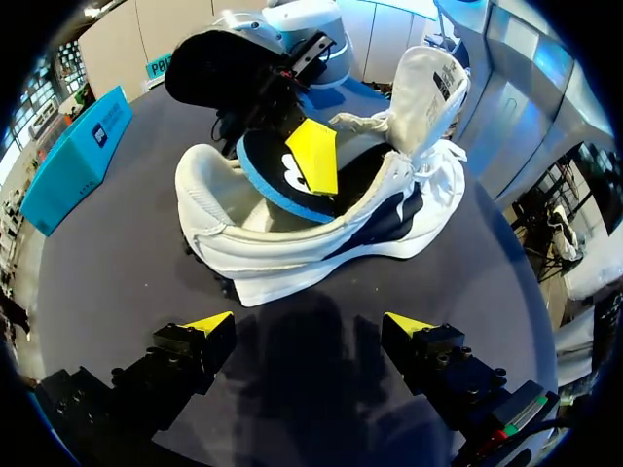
Tell me how far into the scene pixel (205, 247) sits, measured from the camera.
(A) 104mm
(B) 69mm
(A) 104mm
Which has the larger distance to the camera, pixel (325, 399) or pixel (208, 281)?
(A) pixel (208, 281)
(B) pixel (325, 399)
(A) pixel (208, 281)
Please tell me the depth of pixel (422, 232) as seen from the camera.
(A) 165mm
(B) 93mm
(A) 165mm
How far does the camera sit from pixel (279, 196)?
(A) 387mm
(B) 184mm
(C) 88mm
(D) 813mm
(C) 88mm
